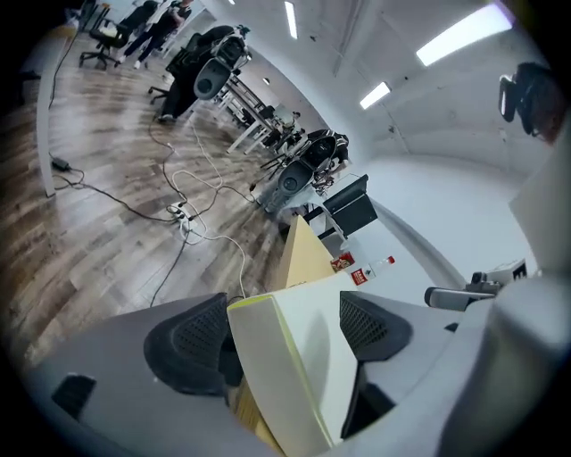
Which is closer: the surface at (376, 197), the surface at (370, 178)?
Answer:
surface at (376, 197)
Which object lies further away from the lens, the surface at (293, 216) or the surface at (351, 127)?
Answer:
surface at (351, 127)
What's the depth of the surface at (239, 236) in this frame? I need it in m. Number only.
Answer:
1.2
nearer the camera? the surface at (245, 231) or the surface at (238, 284)
Answer:
surface at (238, 284)
Estimate the real-world distance between the surface at (351, 127) and the surface at (370, 178). I need it in m. Number only.
Answer:
2.1
